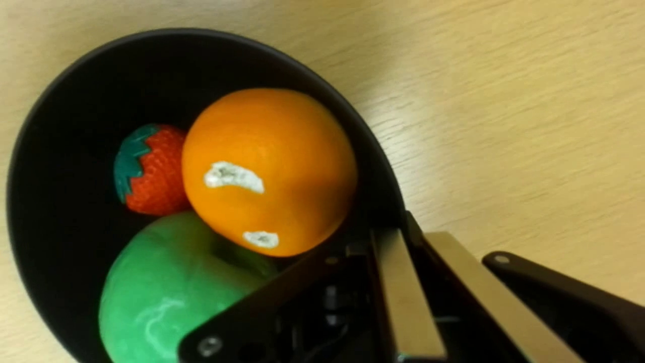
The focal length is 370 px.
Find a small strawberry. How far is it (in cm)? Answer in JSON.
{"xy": [148, 180], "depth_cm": 16.3}
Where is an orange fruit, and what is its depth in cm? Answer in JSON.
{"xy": [269, 172], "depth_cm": 12.7}
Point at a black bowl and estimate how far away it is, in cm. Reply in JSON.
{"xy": [77, 209], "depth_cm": 16.8}
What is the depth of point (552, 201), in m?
0.249
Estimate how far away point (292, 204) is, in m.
0.132
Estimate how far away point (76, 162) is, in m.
0.163
